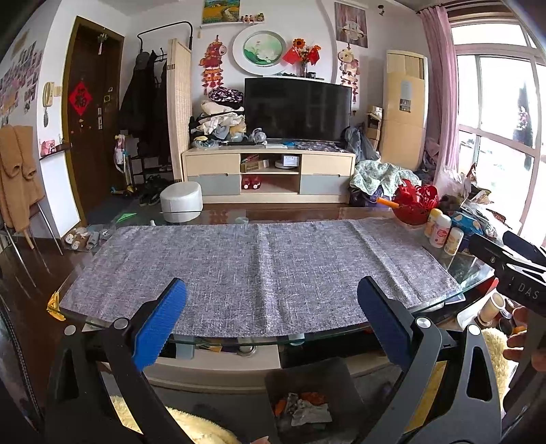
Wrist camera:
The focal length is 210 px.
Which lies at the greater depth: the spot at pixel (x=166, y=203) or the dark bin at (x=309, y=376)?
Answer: The spot at pixel (x=166, y=203) is further.
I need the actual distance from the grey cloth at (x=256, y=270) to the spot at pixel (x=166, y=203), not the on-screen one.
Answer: It comes to 1.10 m.
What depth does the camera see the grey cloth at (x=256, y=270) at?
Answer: Estimated at 0.47 m.
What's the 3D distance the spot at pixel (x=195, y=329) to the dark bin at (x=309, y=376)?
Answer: Around 0.27 m.
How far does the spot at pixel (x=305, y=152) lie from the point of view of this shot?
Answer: 1.65 m from the camera.
